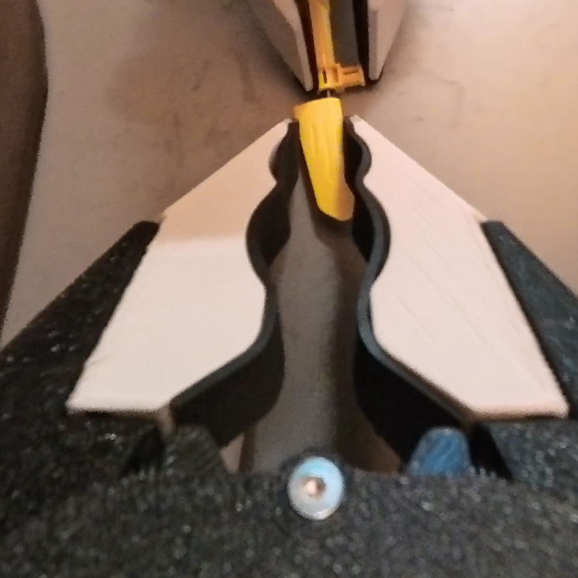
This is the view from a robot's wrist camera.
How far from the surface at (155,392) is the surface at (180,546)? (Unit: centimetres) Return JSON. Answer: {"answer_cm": 2.1}
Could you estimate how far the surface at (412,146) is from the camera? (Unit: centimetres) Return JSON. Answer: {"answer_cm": 14.3}
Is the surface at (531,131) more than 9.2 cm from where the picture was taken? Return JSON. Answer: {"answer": true}
